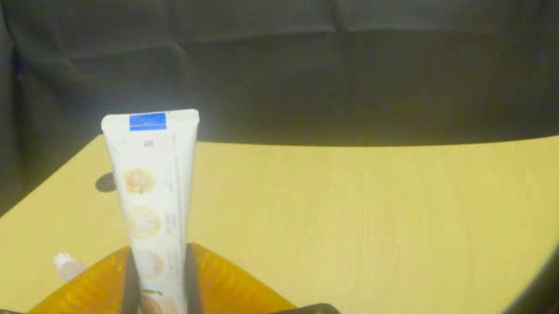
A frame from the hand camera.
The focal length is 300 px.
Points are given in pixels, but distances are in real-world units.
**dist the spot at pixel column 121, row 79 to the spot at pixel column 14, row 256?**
about 48.6cm

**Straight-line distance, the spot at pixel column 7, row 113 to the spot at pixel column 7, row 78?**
about 12.3cm

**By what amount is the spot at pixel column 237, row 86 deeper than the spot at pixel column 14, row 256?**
about 30.7cm

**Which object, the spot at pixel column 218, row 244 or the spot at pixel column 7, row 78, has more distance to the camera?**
the spot at pixel column 7, row 78

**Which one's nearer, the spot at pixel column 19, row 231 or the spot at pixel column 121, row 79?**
the spot at pixel column 19, row 231

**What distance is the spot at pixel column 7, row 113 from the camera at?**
about 57.3cm

